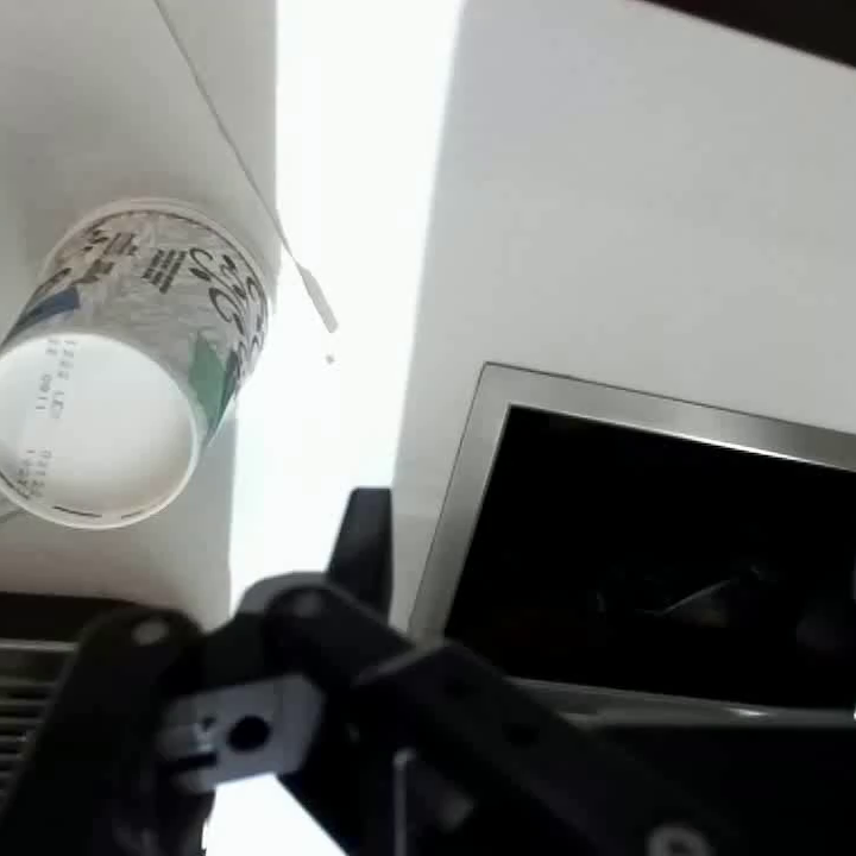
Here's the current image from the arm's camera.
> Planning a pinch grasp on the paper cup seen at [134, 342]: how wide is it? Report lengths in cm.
About 6.3 cm
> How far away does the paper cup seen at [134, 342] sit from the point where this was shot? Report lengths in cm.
About 23.9 cm
